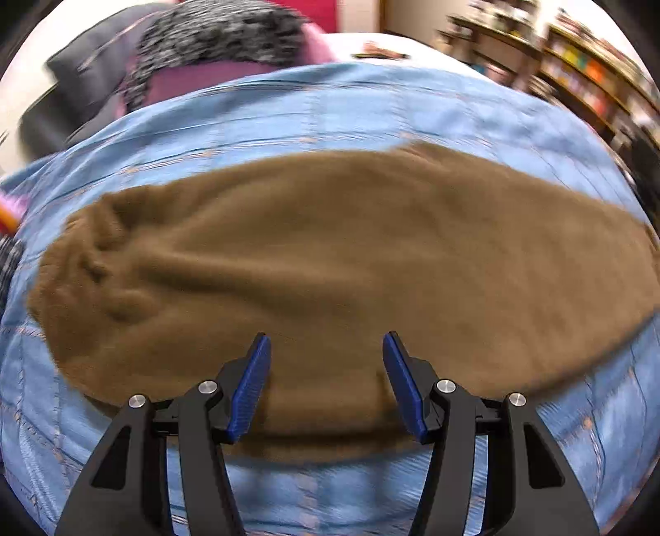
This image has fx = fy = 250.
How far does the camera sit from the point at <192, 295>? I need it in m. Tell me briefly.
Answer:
The point at <192, 295> sits 0.155 m from the camera.
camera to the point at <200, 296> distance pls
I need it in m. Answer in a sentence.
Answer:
The distance from the camera to the point at <200, 296> is 0.154 m.
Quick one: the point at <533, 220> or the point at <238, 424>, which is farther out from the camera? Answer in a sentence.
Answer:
Of the point at <238, 424> and the point at <533, 220>, the one sitting further away is the point at <533, 220>.
